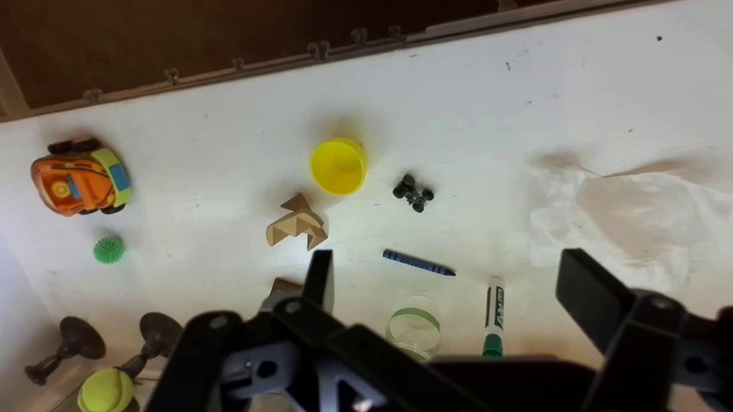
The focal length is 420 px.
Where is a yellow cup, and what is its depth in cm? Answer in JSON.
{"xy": [338, 166], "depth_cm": 43.7}
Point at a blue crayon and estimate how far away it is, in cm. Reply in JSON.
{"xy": [418, 262], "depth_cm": 49.4}
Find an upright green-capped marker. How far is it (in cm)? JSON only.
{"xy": [494, 311], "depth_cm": 42.4}
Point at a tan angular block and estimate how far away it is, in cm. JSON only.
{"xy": [295, 225], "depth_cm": 46.5}
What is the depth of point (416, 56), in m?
0.394
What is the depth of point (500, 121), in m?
0.400
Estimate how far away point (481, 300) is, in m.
0.499
